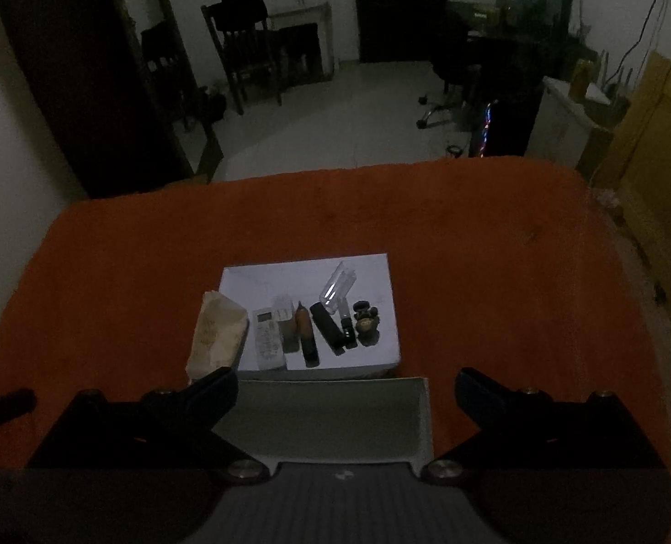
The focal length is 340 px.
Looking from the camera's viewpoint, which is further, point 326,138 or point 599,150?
point 326,138

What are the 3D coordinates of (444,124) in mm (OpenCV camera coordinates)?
(637, -887, 1838)

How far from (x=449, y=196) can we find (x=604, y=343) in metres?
0.51

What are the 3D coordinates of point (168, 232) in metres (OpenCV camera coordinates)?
(-0.468, -0.114, 0.878)

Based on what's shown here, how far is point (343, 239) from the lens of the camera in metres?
0.77

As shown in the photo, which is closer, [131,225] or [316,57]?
[131,225]

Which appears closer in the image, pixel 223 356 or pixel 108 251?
pixel 223 356

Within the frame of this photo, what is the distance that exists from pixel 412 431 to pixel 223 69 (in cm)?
271.1

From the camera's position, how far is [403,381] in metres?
0.44

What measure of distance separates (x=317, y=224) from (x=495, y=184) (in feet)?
1.57

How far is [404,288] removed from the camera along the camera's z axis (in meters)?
0.67

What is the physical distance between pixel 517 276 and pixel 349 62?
2775mm

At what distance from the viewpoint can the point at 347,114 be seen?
2.05m

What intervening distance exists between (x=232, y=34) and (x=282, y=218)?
196.5 centimetres

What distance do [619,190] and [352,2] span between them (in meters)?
2.56

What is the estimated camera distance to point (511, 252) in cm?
68.6

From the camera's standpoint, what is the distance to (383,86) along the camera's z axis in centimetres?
227.7

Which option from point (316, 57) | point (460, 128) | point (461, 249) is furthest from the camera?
point (316, 57)

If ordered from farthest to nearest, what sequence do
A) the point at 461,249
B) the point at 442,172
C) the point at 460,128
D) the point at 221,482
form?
the point at 460,128 → the point at 442,172 → the point at 461,249 → the point at 221,482

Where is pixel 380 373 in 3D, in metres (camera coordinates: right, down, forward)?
(0.076, 0.170, 0.554)

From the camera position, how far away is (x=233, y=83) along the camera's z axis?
2.20m

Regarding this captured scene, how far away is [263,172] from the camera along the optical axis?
5.838 ft

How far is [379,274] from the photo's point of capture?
0.66 meters
